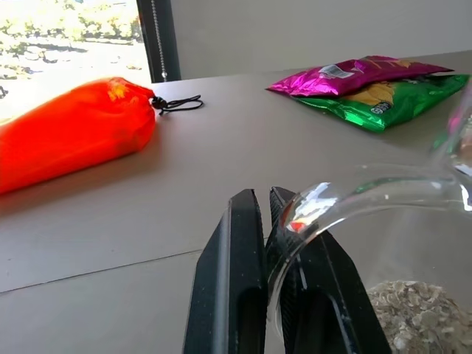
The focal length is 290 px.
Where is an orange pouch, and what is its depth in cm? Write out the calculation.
Pixel: (100, 122)
Edges: (62, 94), (84, 167)
Apparent size = sqrt((84 - 62)**2 + (167 - 94)**2) = 76 px
Physical size ~ 7.2 cm
Depth = focal length * physical size / apparent size = 290 * 7.2 / 76 = 27.5 cm
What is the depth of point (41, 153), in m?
0.246
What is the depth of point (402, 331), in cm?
11.5
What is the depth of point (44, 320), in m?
0.151
